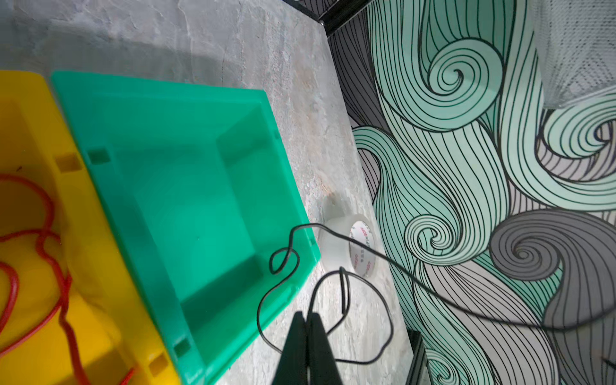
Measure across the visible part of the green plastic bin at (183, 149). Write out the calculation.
Real size ≈ 11.6 cm
Edges: (115, 235), (288, 164)
Size in the image = √((288 − 115)² + (235 − 164)²) = 187 px
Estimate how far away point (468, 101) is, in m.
0.390
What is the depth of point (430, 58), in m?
0.408
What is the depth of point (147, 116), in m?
0.126
